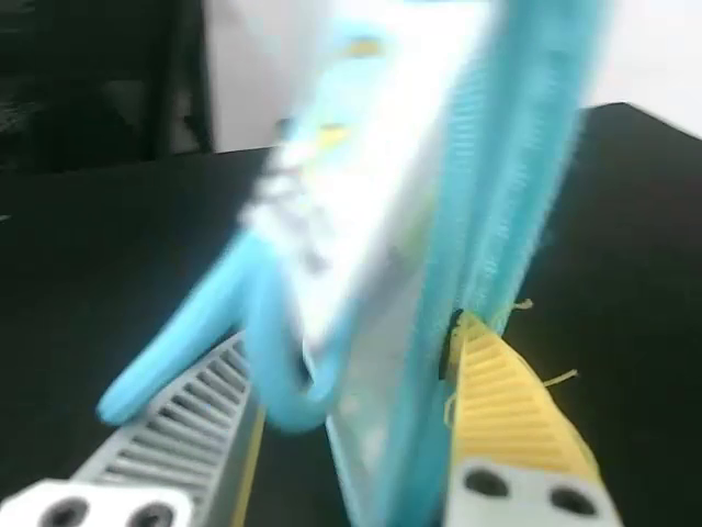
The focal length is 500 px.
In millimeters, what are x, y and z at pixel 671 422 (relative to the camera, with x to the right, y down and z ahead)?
(189, 94, 284)

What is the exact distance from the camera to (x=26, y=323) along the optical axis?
0.321 meters

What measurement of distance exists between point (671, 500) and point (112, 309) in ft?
1.115

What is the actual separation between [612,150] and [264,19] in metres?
1.136

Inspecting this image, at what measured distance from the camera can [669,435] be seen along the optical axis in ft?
0.905

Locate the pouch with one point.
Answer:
(439, 187)

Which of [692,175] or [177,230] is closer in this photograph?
[177,230]

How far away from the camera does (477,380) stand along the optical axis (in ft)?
0.339

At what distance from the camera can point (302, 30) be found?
1.470 m

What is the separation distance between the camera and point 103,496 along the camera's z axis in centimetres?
7.3

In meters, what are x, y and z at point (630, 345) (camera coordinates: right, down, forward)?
(0.196, 0.059, 0.337)

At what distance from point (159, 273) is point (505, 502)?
0.342 metres

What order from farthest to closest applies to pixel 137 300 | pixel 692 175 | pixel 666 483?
pixel 692 175 → pixel 137 300 → pixel 666 483

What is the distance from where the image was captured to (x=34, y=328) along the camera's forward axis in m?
0.316

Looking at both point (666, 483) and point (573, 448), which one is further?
point (666, 483)

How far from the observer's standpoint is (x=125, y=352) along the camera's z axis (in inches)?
11.98

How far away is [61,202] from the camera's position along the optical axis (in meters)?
0.452

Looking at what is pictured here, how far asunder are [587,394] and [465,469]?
26.1 cm
